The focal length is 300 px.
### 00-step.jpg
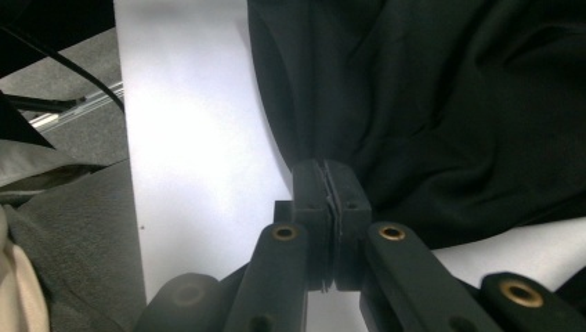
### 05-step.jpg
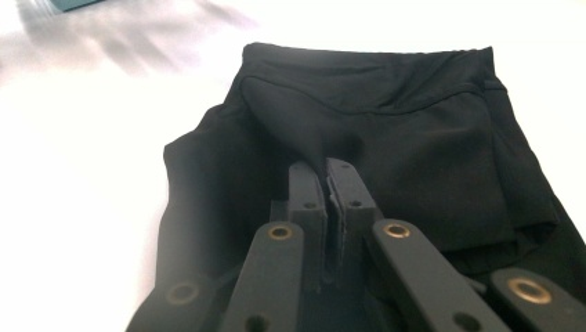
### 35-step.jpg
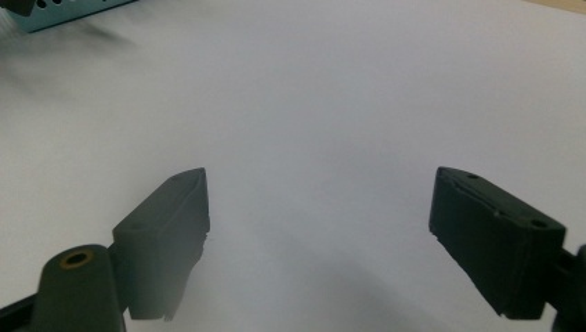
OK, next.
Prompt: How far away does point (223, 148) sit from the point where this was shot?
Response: 19.5 cm

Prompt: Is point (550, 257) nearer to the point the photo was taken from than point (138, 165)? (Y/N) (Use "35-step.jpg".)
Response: Y

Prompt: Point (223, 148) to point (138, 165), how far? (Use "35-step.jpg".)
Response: 5.4 cm

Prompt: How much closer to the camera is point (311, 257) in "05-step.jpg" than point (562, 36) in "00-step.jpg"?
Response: 5.3 cm

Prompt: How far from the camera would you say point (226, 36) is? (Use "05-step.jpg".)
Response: 27.8 cm

